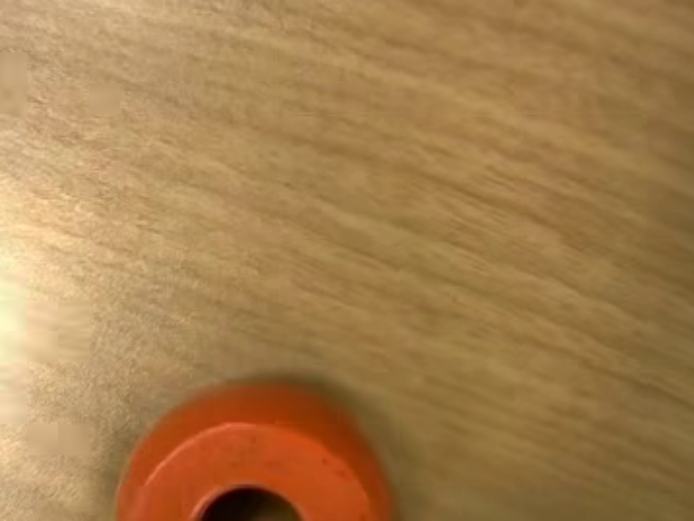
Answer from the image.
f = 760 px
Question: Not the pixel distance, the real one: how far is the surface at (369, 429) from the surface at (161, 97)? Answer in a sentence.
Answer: Between the surface at (369, 429) and the surface at (161, 97), the distance is 6.5 centimeters.

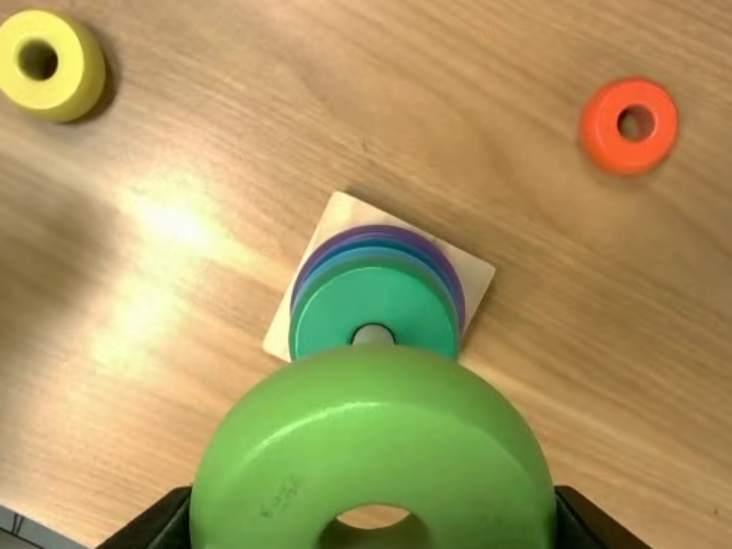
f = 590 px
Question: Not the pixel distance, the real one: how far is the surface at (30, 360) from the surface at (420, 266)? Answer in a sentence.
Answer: Between the surface at (30, 360) and the surface at (420, 266), the distance is 21.7 centimeters.

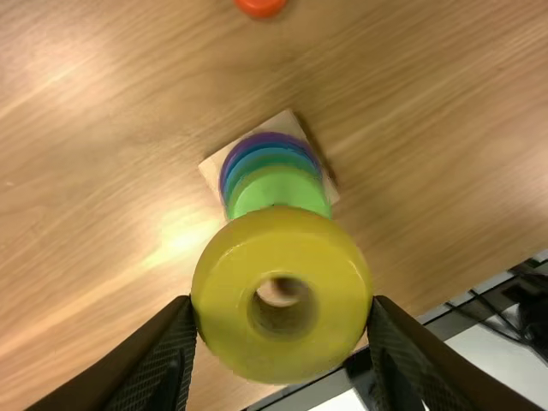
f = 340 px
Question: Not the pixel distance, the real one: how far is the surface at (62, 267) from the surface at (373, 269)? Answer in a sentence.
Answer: Between the surface at (62, 267) and the surface at (373, 269), the distance is 27.9 centimeters.

